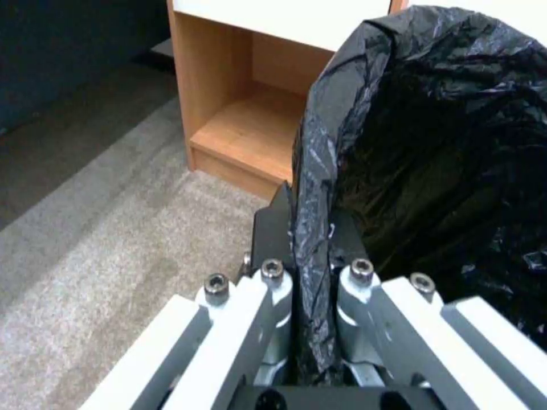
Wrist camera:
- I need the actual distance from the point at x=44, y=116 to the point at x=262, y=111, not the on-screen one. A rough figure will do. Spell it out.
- Sixty-three centimetres.
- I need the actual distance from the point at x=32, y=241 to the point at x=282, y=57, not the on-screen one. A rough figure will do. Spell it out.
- Sixty-six centimetres.
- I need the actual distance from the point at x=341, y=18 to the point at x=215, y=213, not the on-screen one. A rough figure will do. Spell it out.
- Thirty-seven centimetres.
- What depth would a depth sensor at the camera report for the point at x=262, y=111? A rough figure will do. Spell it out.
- Seventy-two centimetres.
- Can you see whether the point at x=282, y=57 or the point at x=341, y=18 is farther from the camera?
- The point at x=282, y=57.
